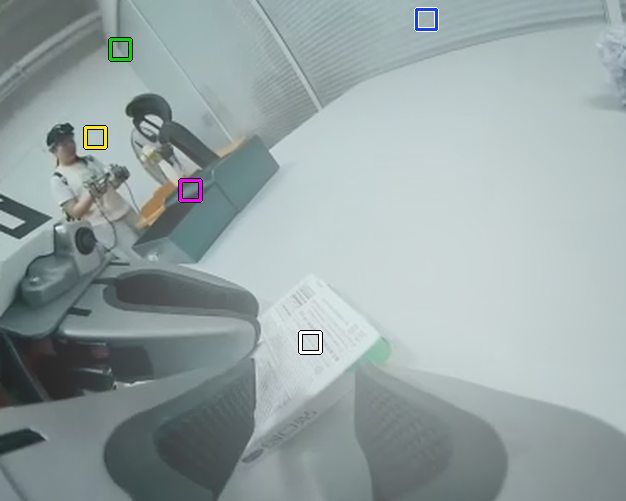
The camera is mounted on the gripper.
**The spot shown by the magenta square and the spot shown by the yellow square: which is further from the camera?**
The spot shown by the yellow square is further away.

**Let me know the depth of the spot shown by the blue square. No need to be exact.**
Close to 0.58 m.

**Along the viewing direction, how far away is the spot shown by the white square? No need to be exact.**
Close to 0.14 m.

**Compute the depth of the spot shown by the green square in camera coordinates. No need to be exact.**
Depth: 2.09 m.

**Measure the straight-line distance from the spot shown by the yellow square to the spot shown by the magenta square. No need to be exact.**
Looks like 3.34 m.

